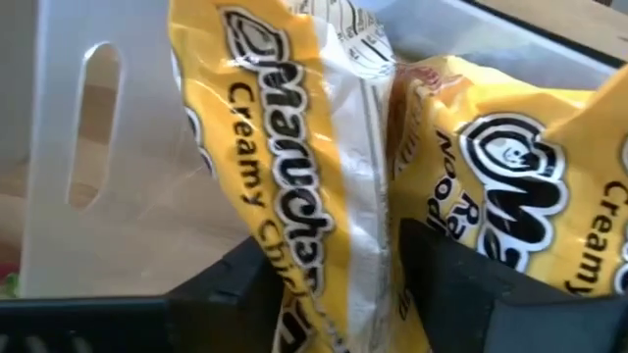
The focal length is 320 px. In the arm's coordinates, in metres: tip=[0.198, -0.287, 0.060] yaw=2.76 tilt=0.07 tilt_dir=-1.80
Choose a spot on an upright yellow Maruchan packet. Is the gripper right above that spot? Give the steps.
Upright yellow Maruchan packet: at (293, 176)
Going straight down, the gripper lands at: (351, 231)
Offset right in the picture ≈ -0.017 m
Offset up in the picture ≈ 0.029 m
Picture right, in the arm's axes = (cos(yaw), sin(yaw)) = (cos(2.76), sin(2.76)) = (-0.928, 0.372)
Picture up, in the arm's axes = (-sin(yaw), cos(yaw)) = (-0.372, -0.928)
Move = offset right × picture right + offset up × picture up = -0.017 × (-0.928, 0.372) + 0.029 × (-0.372, -0.928) = (0.005, -0.033) m
Target = tip + move = (0.198, -0.287) + (0.005, -0.033) = (0.203, -0.320) m
Distance to move = √(0.005² + (-0.033)²) = 0.033 m
Lined up (within 0.02 m)? 0.033 ≥ 0.02, so no
